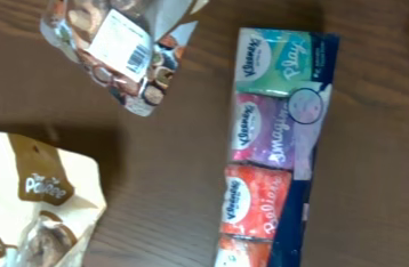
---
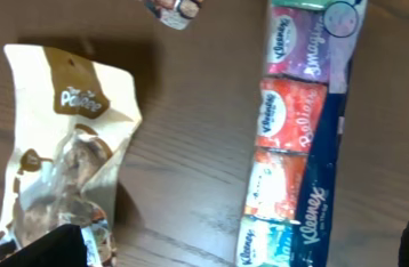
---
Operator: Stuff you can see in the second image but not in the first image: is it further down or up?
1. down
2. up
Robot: 1
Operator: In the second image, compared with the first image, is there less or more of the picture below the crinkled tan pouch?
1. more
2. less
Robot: 1
